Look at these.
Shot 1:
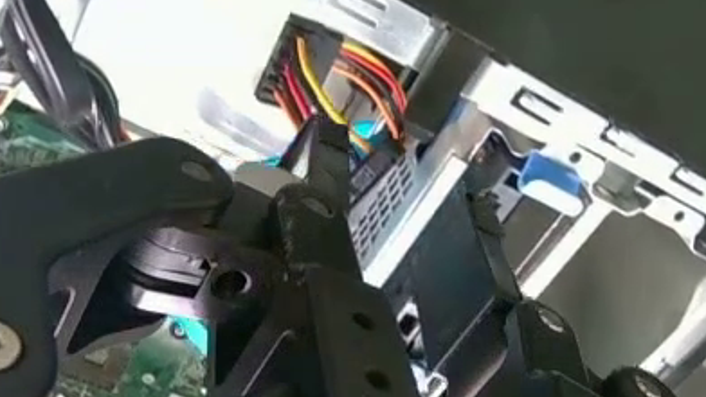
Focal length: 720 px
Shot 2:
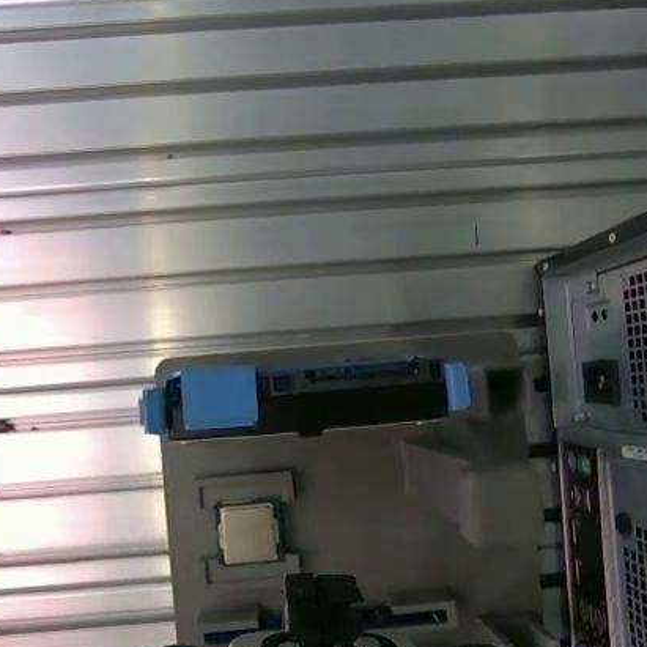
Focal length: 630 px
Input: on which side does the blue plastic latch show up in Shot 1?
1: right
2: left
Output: 1
